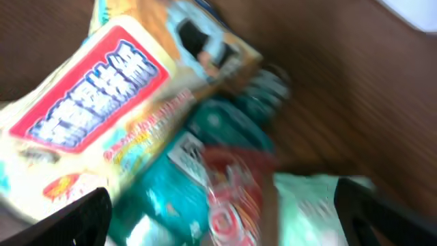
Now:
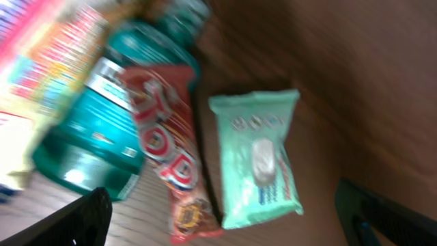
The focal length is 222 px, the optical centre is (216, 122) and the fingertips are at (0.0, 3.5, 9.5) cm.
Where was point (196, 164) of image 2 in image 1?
out of view
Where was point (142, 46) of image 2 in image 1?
[224, 125]
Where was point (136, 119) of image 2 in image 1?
[209, 197]
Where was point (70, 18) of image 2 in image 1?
[169, 98]
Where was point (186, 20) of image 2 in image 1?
[266, 101]
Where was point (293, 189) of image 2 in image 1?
out of view
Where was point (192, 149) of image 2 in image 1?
[256, 232]
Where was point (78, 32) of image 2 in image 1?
[170, 108]
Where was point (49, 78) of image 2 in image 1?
[133, 143]
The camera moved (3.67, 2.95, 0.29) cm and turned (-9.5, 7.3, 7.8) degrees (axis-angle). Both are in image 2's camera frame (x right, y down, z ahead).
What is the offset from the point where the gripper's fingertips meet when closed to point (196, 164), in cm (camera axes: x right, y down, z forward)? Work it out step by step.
Same point in image 1: out of view, so can't triangulate
Depth ≈ 18.2 cm
Right of the camera = (x - centre x) × depth / focal length = (196 - 216) × 18.2 / 222 = -1.6 cm
Down from the camera = (y - centre y) × depth / focal length = (164 - 122) × 18.2 / 222 = 3.4 cm
Offset = (right, down, depth) - fingertips = (-1.6, 3.4, 18.2) - (0.0, 3.5, 9.5) = (-1.6, -0.1, 8.7) cm
If I closed now, would that point be between the fingertips? no
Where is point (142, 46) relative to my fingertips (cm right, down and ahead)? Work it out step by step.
Same point in image 1: (224, 125)
Lens distortion: small
Corrected for the turn = (224, 125) rotated by (9.5, -7.3, -7.8) degrees = (193, 89)
Parallax in x = 193 - 142 = 51 px
Pixels from centre = 193 - 216 = -23 px
Depth = (focal length × move right - pixels from centre × move ahead) / parallax = (222 × 3.67 - (-23) × 0.29) / 51 = (814.74 - (-6.67)) / 51 = 821.41 / 51 = 16.1 cm
Right of the camera = (x - centre x) × depth / focal length = (142 - 216) × 16.1 / 222 = -5.4 cm
Down from the camera = (y - centre y) × depth / focal length = (46 - 122) × 16.1 / 222 = -5.5 cm
Offset = (right, down, depth) - fingertips = (-5.4, -5.5, 16.1) - (0.0, 3.5, 9.5) = (-5.4, -9.0, 6.6) cm
If I closed now, would that point be between the fingertips? no
